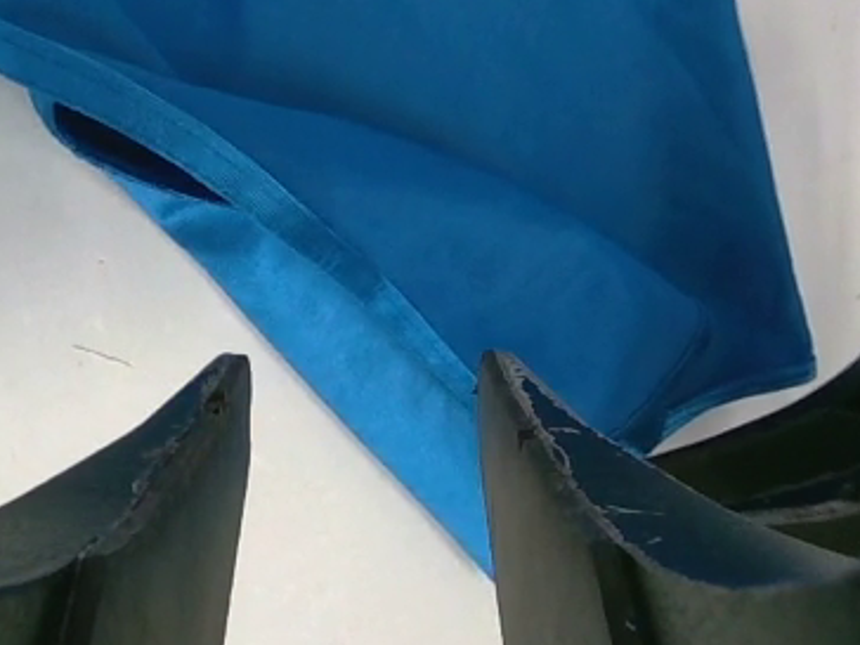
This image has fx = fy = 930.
* **TCP approach distance the cloth at (x=407, y=57) (millimeters):** 120
* **lateral move to align with the cloth at (x=407, y=57) (millimeters):** right by 15
